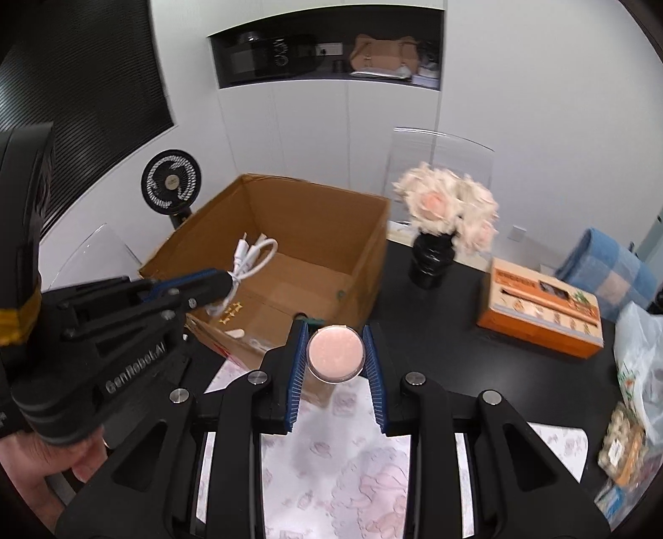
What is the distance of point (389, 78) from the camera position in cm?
94.5

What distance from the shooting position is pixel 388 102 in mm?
969

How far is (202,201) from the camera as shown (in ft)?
4.990

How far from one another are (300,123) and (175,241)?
1.135m

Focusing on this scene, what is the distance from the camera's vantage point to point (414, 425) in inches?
2.60

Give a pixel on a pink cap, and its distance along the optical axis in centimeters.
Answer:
(335,349), 9.2 centimeters

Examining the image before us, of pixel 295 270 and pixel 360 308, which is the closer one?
pixel 360 308

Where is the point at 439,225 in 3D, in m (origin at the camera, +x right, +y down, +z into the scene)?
(0.165, -0.066, 0.366)

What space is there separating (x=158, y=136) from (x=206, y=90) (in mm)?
423

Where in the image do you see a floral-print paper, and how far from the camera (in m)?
(332, 459), 0.329 m

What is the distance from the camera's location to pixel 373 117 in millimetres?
1055

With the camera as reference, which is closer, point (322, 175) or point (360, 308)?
point (360, 308)

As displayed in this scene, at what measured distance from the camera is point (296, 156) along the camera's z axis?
1.400 metres

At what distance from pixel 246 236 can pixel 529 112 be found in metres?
1.165

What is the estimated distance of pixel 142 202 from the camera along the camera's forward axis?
109.2cm

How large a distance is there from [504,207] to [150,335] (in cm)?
141.1

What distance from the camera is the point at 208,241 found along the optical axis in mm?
437

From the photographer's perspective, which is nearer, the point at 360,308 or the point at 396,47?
the point at 360,308

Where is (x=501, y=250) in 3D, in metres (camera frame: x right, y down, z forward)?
(0.979, -0.101, 1.256)
